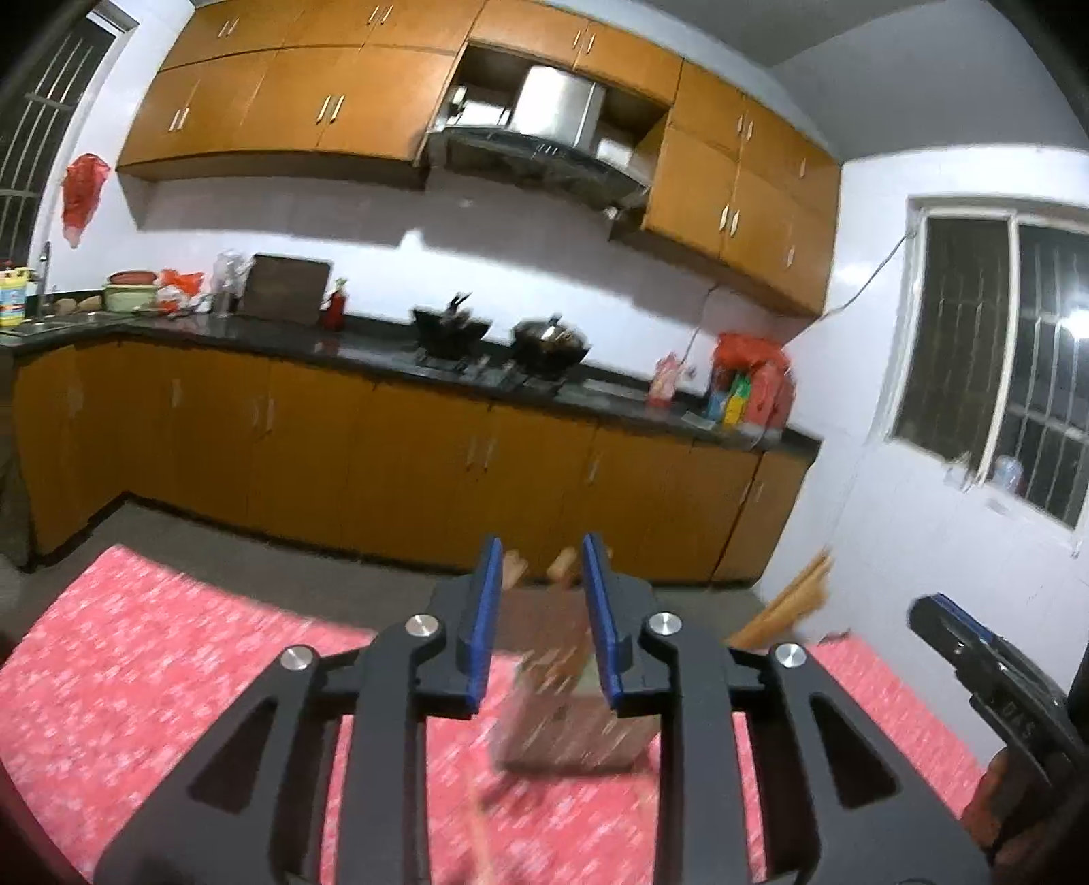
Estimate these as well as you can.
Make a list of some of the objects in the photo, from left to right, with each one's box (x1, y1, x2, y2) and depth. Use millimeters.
wooden cabinet: [169, 349, 270, 526]; 1092 mm
wooden cabinet: [246, 361, 374, 545]; 1194 mm
wooden cabinet: [338, 385, 488, 567]; 1312 mm
range hood: [427, 65, 650, 210]; 1176 mm
wooden cabinet: [464, 406, 595, 577]; 1406 mm
wooden cabinet: [555, 428, 690, 574]; 1520 mm
wooden cabinet: [636, 443, 759, 584]; 1672 mm
wooden cabinet: [643, 127, 737, 259]; 1419 mm
wooden cabinet: [714, 453, 809, 581]; 1715 mm

